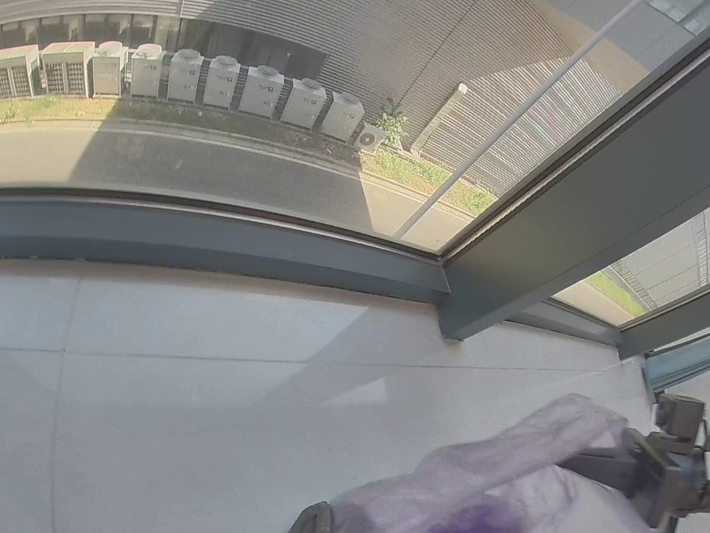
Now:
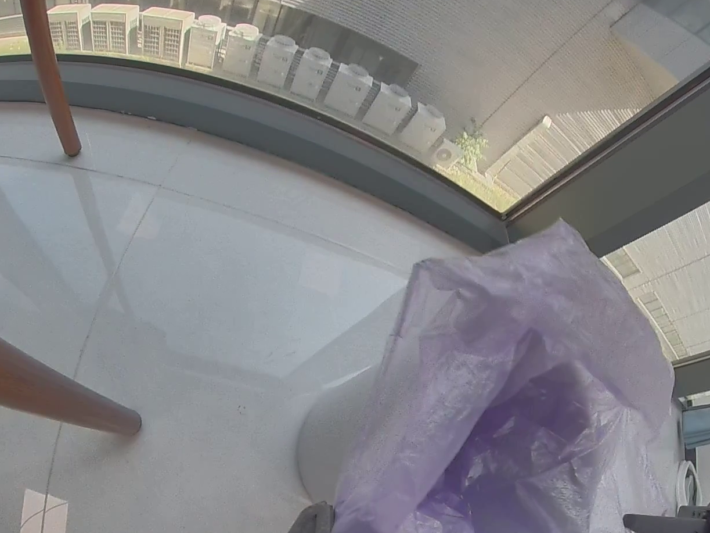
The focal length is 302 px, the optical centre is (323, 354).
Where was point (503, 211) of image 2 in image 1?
[437, 251]
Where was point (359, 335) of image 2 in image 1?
[306, 457]
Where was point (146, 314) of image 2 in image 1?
[98, 506]
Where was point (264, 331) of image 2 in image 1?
[212, 489]
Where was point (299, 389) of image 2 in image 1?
[261, 532]
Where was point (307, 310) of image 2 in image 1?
[249, 451]
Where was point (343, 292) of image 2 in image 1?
[281, 417]
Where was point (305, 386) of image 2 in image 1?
[265, 527]
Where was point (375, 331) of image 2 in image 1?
[322, 445]
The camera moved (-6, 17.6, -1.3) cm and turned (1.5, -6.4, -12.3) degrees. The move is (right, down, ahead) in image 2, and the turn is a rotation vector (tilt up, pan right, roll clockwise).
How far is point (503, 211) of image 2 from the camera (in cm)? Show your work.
Match in image 1: (437, 251)
Lens distortion: too large to triangulate
Depth ≈ 56.6 cm
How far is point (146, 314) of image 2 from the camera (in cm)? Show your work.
Match in image 1: (98, 506)
Lens distortion: too large to triangulate
Depth ≈ 32.0 cm
